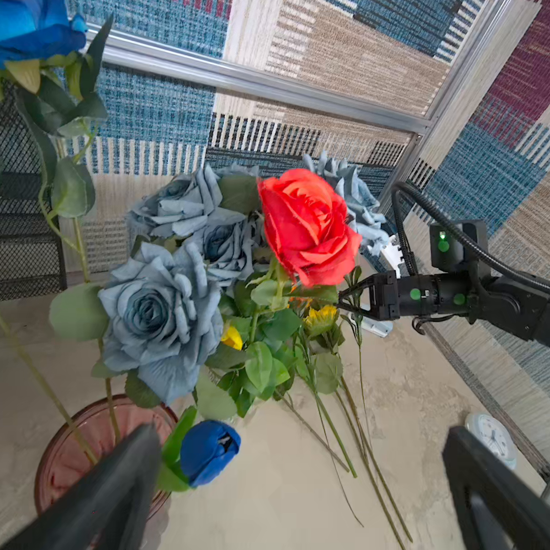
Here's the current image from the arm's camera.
Q: gripper has to go left to reach the blue tulip @ (211, 443)? Yes or no?
A: yes
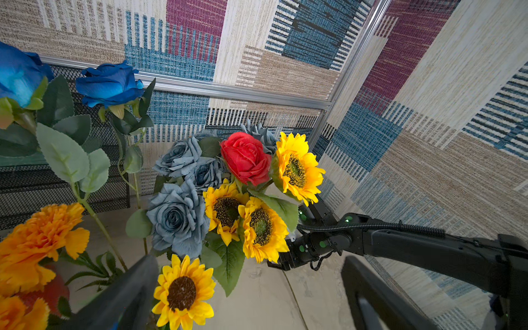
Q: gripper has to go left to reach the grey-blue rose @ (176, 208)? Yes or no?
A: yes
